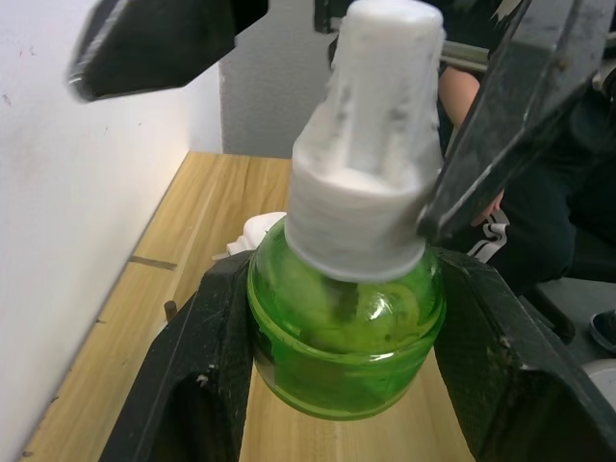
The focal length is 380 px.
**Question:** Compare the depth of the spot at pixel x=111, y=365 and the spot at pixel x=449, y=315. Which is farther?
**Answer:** the spot at pixel x=111, y=365

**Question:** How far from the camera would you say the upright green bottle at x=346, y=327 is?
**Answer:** approx. 64 millimeters

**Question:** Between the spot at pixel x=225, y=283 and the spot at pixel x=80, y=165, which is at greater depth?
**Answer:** the spot at pixel x=80, y=165

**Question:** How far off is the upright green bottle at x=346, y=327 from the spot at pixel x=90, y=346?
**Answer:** approx. 286 millimeters

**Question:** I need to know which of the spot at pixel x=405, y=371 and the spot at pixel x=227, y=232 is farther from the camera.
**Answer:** the spot at pixel x=227, y=232

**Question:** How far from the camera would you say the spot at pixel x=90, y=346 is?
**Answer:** approx. 283 millimeters

